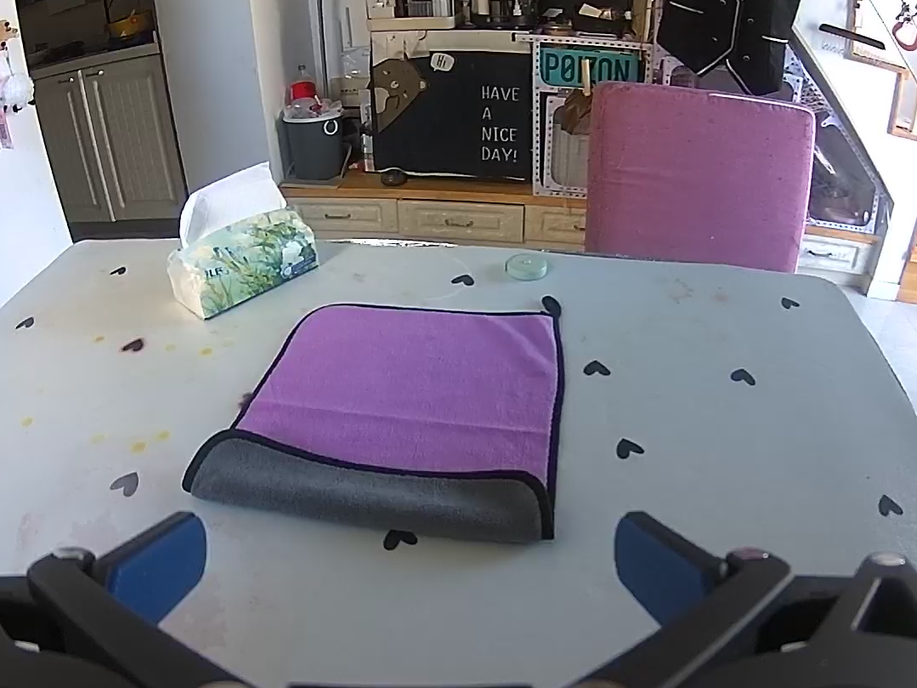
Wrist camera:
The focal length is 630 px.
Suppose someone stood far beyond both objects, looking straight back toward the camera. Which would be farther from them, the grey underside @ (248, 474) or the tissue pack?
the grey underside
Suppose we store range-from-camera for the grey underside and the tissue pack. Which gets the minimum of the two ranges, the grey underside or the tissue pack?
the grey underside
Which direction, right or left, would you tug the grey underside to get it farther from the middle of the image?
left
